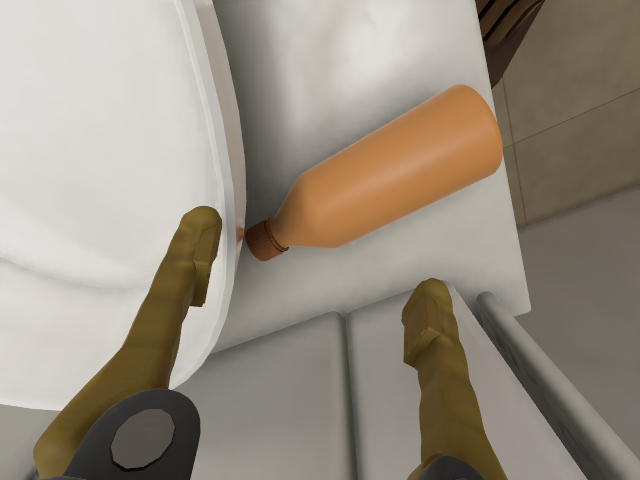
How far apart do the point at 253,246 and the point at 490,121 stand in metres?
0.20

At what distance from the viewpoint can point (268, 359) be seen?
0.31 m

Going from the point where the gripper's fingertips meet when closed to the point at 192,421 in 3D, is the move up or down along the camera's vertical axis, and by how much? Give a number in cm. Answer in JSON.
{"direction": "down", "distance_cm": 2.1}

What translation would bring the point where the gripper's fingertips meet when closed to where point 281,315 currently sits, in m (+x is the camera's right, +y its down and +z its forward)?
(-0.050, 0.085, 0.206)

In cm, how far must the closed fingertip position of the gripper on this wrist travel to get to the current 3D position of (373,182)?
8.5

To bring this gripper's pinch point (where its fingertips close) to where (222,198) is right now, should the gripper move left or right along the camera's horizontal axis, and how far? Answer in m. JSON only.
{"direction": "left", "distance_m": 0.053}

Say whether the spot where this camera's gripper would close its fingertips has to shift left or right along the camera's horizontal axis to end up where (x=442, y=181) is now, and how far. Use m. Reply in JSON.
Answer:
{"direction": "right", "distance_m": 0.087}

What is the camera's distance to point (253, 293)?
32.6cm

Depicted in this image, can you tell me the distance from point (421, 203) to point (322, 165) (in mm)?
83

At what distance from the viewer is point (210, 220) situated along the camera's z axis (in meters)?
0.11

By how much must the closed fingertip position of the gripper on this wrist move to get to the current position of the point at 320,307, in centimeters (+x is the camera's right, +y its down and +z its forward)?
(0.1, 7.3, 19.8)

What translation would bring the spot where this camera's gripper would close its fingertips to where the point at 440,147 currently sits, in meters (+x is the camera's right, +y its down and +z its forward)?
(0.081, -0.076, 0.040)

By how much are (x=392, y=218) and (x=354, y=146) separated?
0.06 metres

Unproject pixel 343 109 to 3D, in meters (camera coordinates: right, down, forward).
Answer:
(0.021, -0.115, 0.230)

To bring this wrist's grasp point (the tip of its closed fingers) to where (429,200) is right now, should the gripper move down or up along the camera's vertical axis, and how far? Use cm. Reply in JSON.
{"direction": "up", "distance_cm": 4.4}

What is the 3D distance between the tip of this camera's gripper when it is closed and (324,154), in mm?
147

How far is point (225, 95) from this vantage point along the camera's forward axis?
0.14m

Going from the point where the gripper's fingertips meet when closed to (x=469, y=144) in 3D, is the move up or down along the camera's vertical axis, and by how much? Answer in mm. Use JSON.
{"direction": "up", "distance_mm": 77}

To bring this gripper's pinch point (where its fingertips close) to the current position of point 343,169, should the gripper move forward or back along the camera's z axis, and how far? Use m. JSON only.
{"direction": "forward", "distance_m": 0.059}

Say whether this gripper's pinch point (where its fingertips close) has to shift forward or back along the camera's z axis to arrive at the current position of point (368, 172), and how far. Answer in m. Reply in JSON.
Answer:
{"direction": "forward", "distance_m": 0.052}
